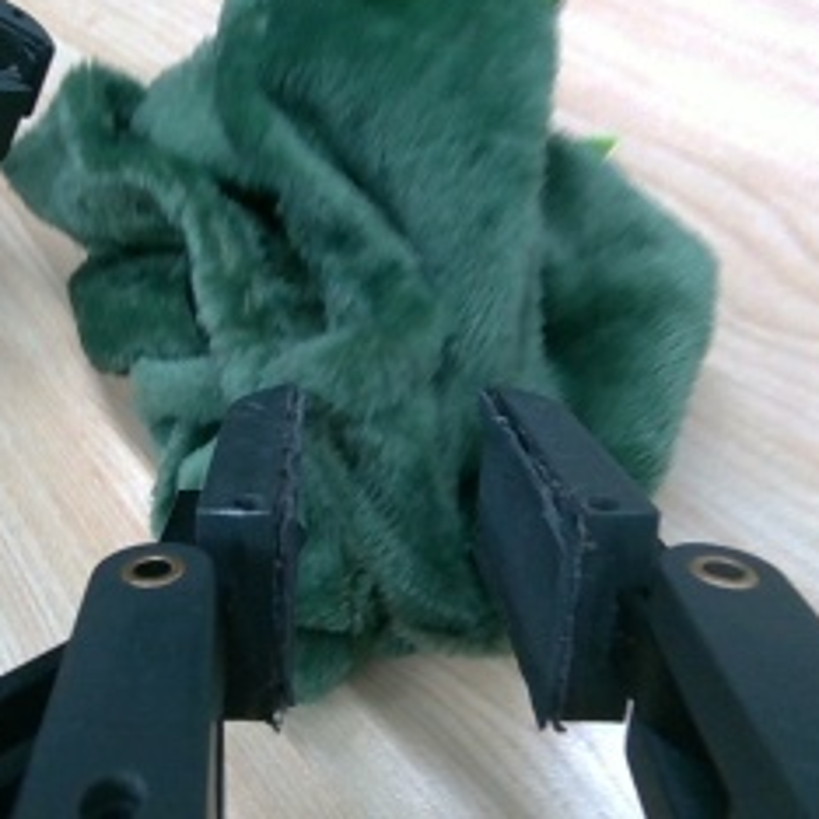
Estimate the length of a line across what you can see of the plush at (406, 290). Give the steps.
Physical size ≈ 10.8 cm
Edges: (151, 432), (616, 175)
Size in the image = √((616 − 151)² + (432 − 175)²) = 531 px
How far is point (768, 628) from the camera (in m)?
0.061
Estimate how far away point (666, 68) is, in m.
0.230
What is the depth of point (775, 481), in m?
0.155
